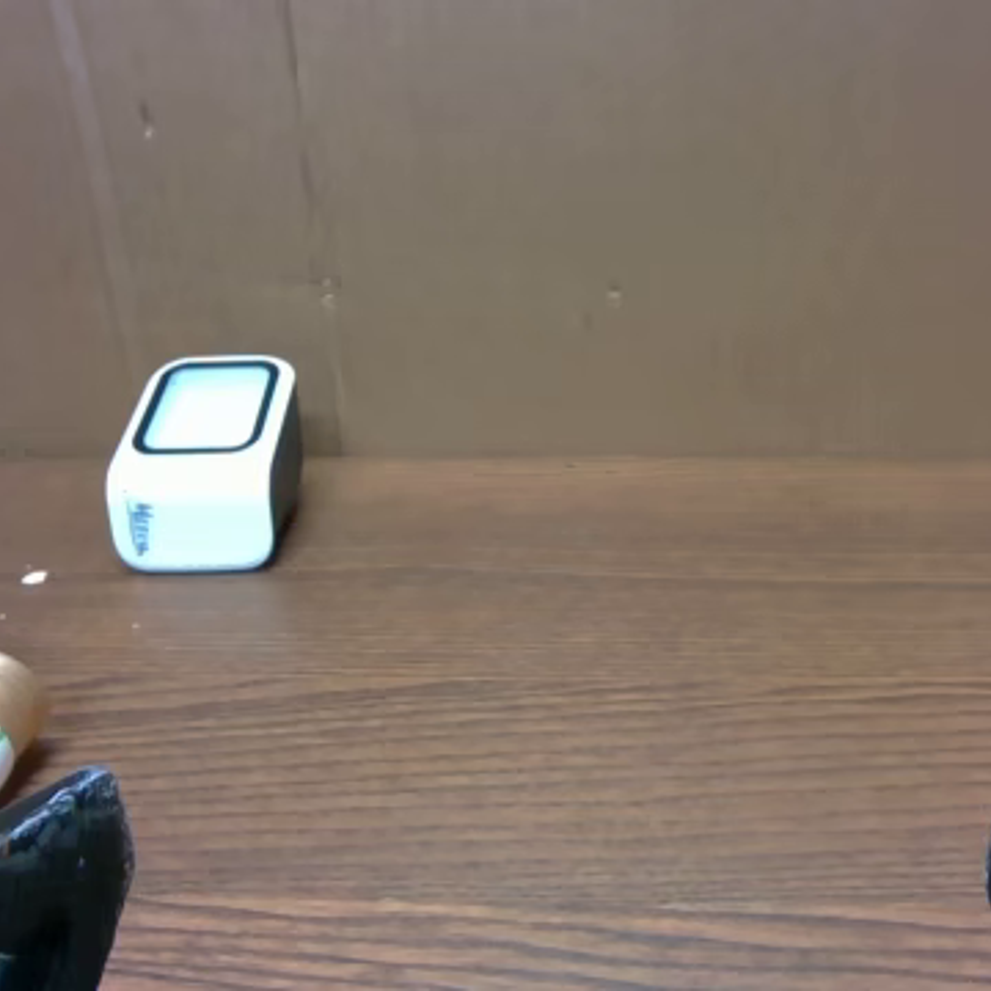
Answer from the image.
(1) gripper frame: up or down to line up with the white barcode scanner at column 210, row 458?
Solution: down
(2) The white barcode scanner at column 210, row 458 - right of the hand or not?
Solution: no
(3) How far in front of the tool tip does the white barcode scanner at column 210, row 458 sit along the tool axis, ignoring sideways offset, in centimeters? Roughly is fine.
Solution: 38
